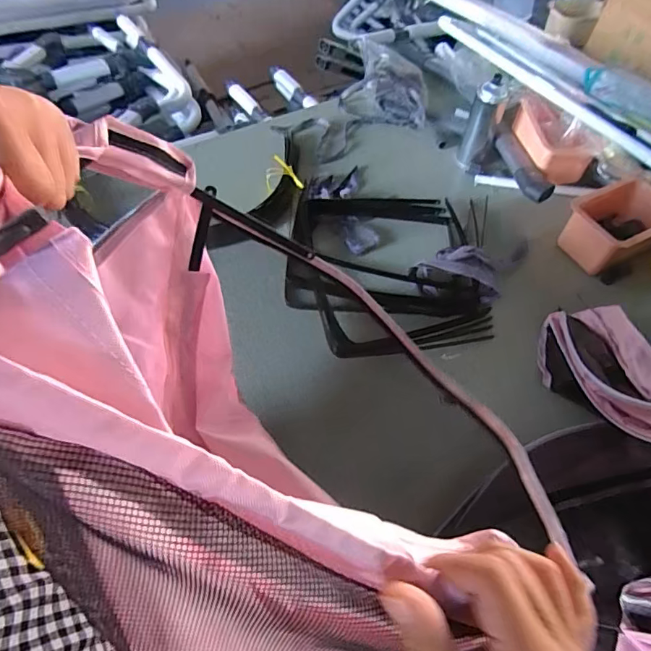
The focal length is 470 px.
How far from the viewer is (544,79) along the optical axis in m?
0.903

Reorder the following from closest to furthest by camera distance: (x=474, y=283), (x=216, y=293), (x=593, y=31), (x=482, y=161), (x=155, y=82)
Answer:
(x=216, y=293), (x=474, y=283), (x=482, y=161), (x=593, y=31), (x=155, y=82)

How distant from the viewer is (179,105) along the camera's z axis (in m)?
1.393

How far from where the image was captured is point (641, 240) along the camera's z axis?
2.498ft

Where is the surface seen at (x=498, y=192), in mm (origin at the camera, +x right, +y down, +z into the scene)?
(356, -272, 958)

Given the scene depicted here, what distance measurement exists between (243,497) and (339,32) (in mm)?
2050

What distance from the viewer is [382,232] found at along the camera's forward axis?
2.894 feet

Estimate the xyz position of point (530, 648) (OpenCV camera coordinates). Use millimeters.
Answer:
(85, 134, 185)

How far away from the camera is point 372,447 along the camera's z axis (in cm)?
68.2

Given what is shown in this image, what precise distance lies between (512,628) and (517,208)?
848 mm

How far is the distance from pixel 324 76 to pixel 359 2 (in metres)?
0.451

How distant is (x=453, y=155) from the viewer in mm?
1021

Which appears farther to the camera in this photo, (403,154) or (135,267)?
(403,154)

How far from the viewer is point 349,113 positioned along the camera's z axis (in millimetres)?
1080

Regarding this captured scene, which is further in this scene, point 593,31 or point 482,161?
point 593,31

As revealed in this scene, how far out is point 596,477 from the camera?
0.607 m

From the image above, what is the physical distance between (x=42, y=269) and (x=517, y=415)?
2.155ft

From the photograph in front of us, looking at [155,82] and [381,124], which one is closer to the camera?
[381,124]

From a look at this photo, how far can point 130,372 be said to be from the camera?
0.181 m

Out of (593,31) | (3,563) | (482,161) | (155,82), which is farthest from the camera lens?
(155,82)

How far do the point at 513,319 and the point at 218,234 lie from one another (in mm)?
530

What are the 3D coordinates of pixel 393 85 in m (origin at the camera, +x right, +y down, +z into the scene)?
(0.154, -0.535, 1.061)

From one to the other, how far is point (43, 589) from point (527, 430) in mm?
610
